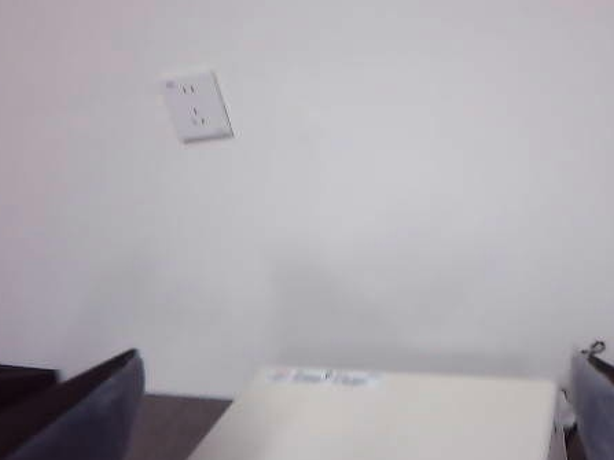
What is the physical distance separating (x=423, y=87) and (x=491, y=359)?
0.387 metres

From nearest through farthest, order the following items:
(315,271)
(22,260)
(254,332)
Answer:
(315,271) < (254,332) < (22,260)

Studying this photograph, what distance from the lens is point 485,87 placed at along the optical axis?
27.30 inches

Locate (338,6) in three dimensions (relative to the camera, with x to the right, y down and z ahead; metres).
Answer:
(0.037, -0.260, 0.728)

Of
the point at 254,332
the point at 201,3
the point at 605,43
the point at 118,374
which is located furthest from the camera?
the point at 254,332

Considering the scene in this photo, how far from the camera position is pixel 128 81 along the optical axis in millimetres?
900

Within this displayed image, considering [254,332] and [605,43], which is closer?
[605,43]

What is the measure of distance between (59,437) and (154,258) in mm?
956

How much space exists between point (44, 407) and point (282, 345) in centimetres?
91.0

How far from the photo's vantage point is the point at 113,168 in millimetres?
982

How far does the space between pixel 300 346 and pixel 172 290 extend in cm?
23.5

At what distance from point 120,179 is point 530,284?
2.056ft

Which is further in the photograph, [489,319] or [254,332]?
[254,332]

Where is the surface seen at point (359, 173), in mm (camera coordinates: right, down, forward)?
(68, -74, 809)

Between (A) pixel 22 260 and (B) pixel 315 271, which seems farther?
(A) pixel 22 260

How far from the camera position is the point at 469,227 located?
773 millimetres

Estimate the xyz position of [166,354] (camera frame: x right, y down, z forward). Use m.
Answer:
(-0.247, 0.223, 1.123)

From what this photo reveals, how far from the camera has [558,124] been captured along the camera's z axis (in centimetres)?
67.5

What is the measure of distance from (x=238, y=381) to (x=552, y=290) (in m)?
0.563

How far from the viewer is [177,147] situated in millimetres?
914

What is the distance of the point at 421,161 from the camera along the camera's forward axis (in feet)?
2.507

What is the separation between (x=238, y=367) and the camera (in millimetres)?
1061

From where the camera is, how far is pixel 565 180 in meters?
0.696
